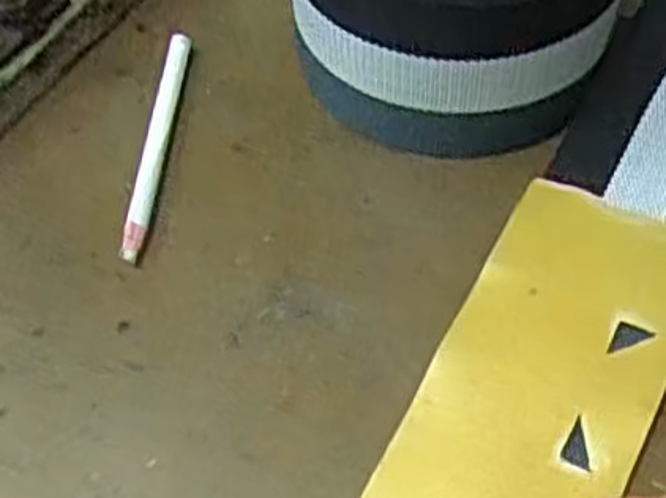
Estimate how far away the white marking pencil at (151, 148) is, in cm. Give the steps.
Opposite edges: (184, 34), (127, 264)
Actual span parallel to the image plane ~ 9.8 cm
Span in pixels = sqrt((184 - 127)**2 + (264 - 34)**2) = 237 px
Focal length ~ 950 px
Depth = focal length * actual span / span in pixels = 950 * 9.8 / 237 = 39.3 cm
